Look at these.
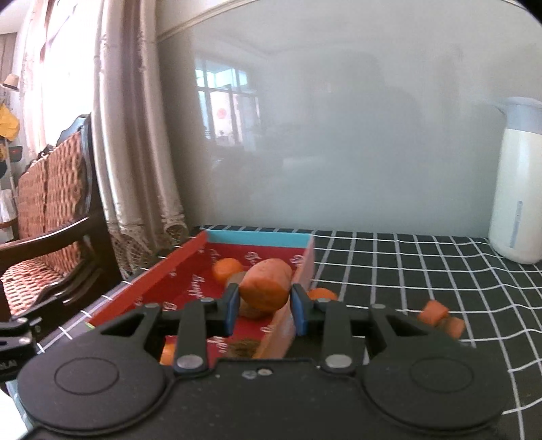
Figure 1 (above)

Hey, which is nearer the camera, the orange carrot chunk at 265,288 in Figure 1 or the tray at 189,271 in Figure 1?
The orange carrot chunk.

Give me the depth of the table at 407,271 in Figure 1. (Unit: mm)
About 318 millimetres.

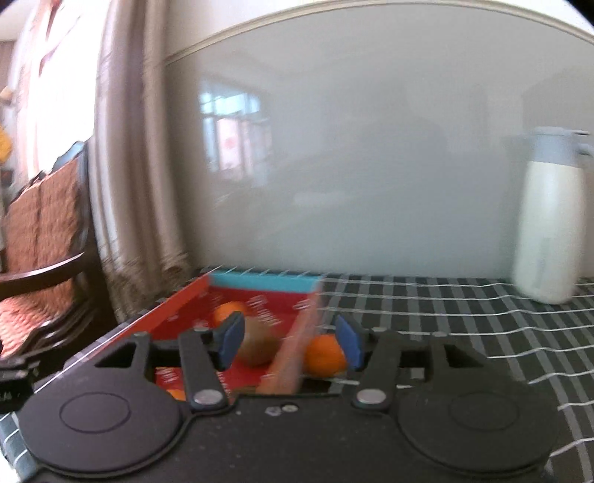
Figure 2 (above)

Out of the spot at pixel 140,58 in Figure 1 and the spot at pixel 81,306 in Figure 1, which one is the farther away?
the spot at pixel 81,306 in Figure 1

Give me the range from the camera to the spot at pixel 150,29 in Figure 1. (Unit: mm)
Maybe 443 millimetres.

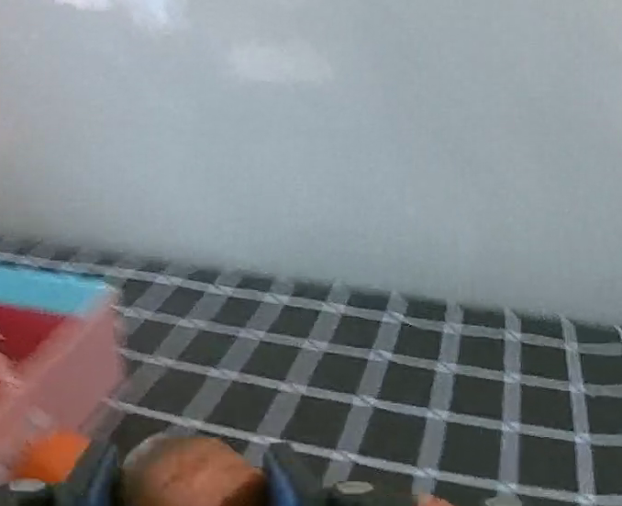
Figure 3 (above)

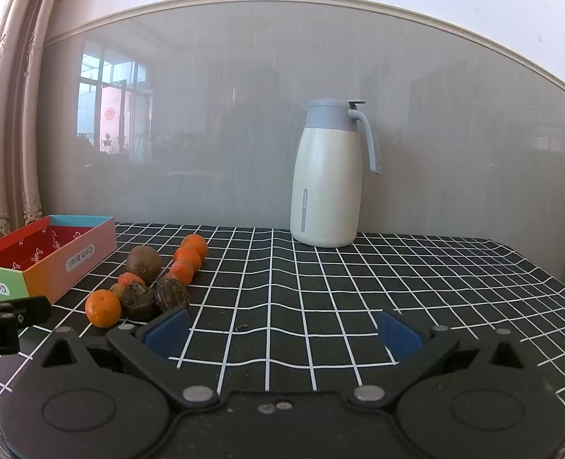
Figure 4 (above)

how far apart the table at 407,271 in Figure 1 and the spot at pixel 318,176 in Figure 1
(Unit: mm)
259 millimetres or so.

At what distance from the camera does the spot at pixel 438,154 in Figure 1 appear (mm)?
373 millimetres.

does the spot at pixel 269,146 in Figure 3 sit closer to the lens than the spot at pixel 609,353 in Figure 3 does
no

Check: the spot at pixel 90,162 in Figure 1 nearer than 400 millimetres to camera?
no

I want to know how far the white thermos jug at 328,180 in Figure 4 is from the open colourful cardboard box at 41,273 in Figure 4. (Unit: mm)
Around 457 millimetres.

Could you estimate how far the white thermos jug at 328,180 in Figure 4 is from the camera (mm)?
It's 494 millimetres away.

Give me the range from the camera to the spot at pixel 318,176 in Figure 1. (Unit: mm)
It's 491 millimetres away.

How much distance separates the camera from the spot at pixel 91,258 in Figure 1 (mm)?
Roughly 639 millimetres.

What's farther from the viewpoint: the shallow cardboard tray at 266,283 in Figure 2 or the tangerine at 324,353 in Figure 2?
Farther: the shallow cardboard tray

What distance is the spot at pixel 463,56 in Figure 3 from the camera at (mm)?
That's 430 millimetres.

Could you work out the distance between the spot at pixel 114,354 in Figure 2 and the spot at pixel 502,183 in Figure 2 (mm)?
My estimate is 547 millimetres.

